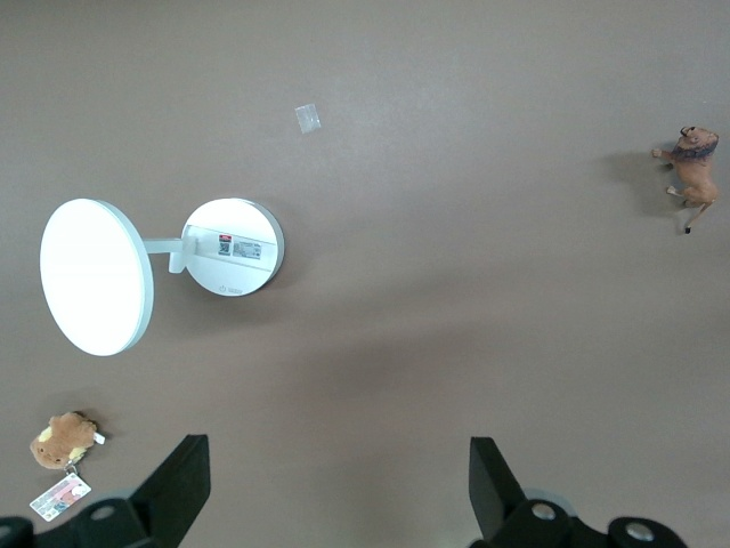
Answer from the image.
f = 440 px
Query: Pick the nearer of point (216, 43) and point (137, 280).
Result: Point (137, 280)
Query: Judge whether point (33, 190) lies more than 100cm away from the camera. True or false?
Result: False
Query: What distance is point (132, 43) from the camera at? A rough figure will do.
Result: 52cm
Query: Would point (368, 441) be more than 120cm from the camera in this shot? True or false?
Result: False
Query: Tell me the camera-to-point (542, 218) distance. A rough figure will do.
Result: 54cm
